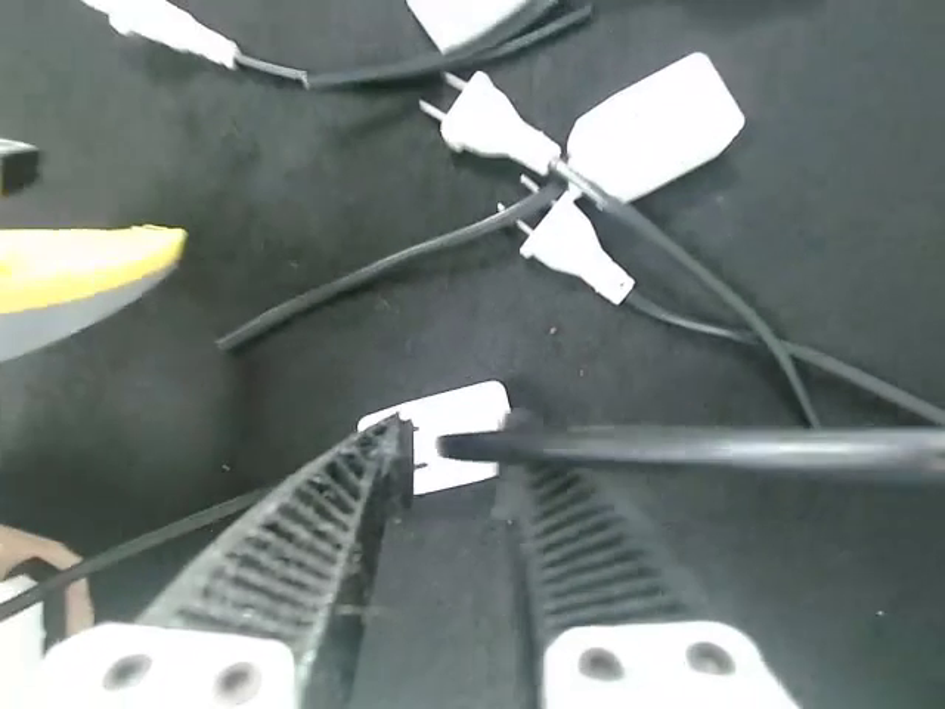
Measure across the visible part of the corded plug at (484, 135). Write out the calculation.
Physical size ≈ 2.0 cm
Opposite edges: (469, 151), (512, 107)
Apparent size = √((512 - 469)² + (151 - 107)²) = 62 px
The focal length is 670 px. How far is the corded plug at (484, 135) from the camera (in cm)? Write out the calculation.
Depth = focal length · physical size / apparent size = 670 · 2.0 / 62 = 21.6 cm
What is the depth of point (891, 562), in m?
0.22
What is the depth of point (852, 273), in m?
0.23
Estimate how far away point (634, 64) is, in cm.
23.8
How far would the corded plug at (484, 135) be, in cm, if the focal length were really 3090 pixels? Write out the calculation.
Depth = focal length · physical size / apparent size = 3090 · 2.0 / 62 = 99.7 cm
